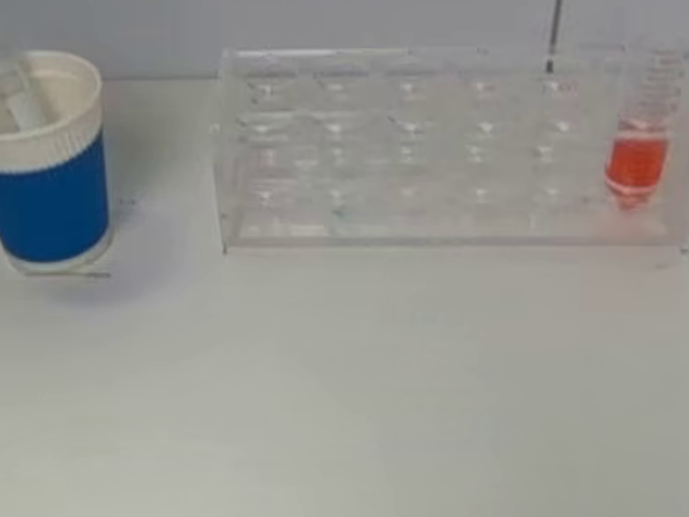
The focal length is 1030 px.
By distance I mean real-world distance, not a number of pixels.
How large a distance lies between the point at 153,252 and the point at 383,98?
0.513ft

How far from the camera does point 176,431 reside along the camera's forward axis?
17.94 inches

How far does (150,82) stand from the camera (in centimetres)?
70.0

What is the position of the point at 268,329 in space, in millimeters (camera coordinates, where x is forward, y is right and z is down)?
(506, -38, 36)

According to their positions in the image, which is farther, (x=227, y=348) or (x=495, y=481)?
(x=227, y=348)

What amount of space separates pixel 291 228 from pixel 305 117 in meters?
0.068

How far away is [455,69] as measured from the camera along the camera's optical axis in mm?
632

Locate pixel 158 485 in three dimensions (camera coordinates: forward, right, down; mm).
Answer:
(431, -80, 98)

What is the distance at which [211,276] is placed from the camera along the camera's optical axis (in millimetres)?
539

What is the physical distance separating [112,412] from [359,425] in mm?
114

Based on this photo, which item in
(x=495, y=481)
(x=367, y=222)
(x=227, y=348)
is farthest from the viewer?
(x=367, y=222)

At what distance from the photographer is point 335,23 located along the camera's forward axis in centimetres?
66.5

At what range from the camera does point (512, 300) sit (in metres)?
0.519

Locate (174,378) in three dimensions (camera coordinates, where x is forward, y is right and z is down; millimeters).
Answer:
(481, -81, 57)

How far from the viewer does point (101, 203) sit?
1.753 ft

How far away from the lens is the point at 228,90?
61.2cm

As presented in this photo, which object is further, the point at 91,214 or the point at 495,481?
the point at 91,214

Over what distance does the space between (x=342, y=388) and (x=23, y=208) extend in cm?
18.3

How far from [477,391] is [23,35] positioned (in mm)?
398

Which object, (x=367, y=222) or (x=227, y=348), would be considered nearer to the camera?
(x=227, y=348)

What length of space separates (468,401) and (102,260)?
215 mm

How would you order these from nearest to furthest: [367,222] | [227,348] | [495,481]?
[495,481], [227,348], [367,222]

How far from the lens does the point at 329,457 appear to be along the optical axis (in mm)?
443
